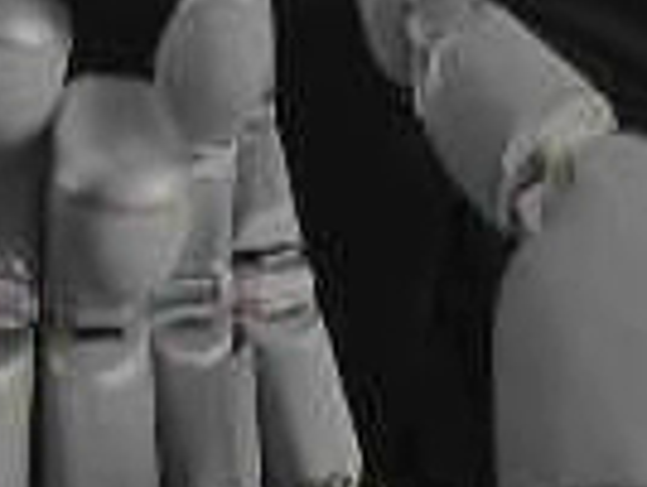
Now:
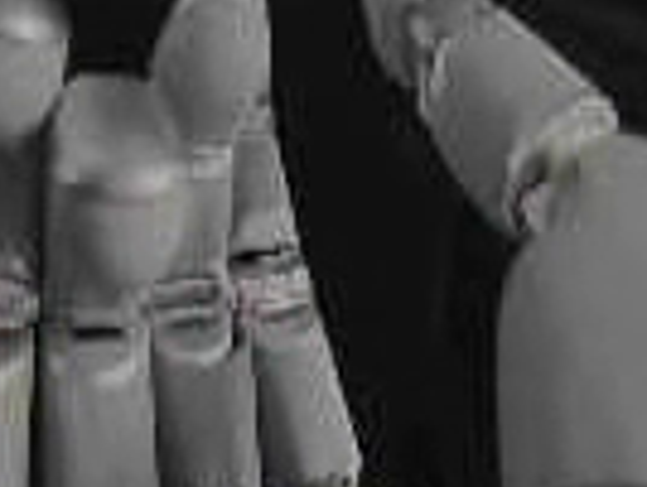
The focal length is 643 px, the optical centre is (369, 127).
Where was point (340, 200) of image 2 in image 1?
[331, 203]
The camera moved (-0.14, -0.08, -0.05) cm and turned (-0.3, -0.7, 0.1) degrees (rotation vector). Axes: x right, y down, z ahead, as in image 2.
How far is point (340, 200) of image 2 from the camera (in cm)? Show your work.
In image 1: (331, 203)
Lens distortion: too large to triangulate
Estimated depth ≈ 65.7 cm
